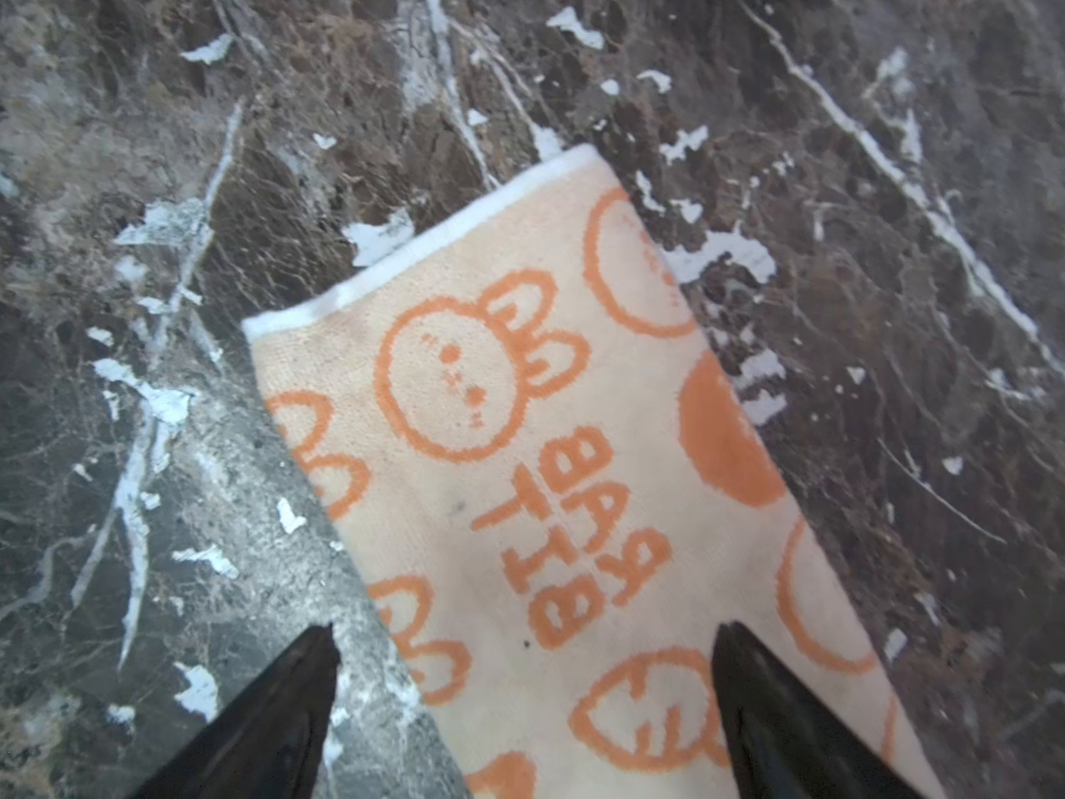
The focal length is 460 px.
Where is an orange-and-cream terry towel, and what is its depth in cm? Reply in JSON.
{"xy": [510, 437], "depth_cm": 14.9}
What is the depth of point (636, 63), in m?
0.173
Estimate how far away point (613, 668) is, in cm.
14.5
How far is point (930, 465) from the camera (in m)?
0.180
